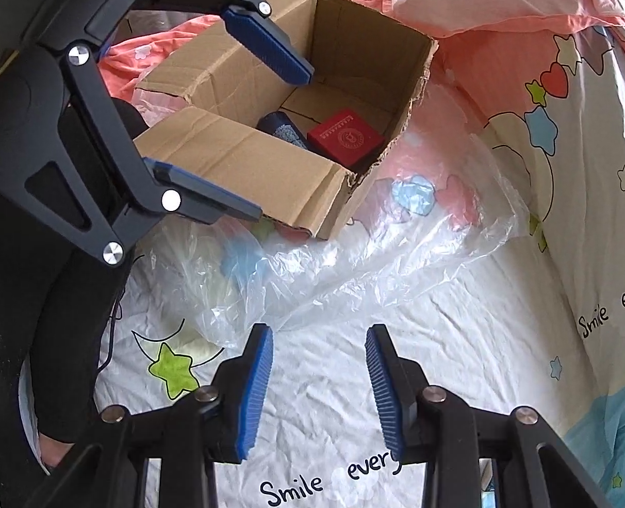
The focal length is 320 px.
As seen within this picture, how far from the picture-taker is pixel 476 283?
36.1 centimetres

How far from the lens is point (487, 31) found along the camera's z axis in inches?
12.34

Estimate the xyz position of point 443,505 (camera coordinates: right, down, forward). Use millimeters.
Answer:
(24, 46, 40)

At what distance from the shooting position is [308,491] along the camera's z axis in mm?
275

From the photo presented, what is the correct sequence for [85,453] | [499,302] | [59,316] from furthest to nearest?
[499,302]
[59,316]
[85,453]

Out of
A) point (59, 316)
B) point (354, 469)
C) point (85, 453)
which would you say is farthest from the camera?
point (354, 469)

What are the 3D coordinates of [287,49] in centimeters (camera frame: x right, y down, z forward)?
(-1.2, -9.8, 12.8)

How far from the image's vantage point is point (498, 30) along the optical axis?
29.1cm

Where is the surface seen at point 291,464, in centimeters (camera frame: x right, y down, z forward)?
(-2.4, 22.6, 28.5)

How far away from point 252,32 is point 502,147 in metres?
0.457

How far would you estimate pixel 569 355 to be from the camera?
337 millimetres

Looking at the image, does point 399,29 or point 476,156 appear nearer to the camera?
point 399,29

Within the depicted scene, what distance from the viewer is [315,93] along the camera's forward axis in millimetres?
424

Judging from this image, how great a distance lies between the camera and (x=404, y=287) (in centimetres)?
33.2

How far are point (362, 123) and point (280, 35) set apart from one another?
0.868 ft

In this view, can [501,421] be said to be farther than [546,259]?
No

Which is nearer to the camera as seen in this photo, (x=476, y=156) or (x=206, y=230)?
(x=206, y=230)

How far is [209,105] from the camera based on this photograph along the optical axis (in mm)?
265

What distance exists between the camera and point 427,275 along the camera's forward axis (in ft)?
1.117

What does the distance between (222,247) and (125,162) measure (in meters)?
0.244

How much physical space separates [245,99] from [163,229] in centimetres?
17.2

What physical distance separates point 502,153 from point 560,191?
0.125m

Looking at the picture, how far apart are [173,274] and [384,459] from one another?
313 mm
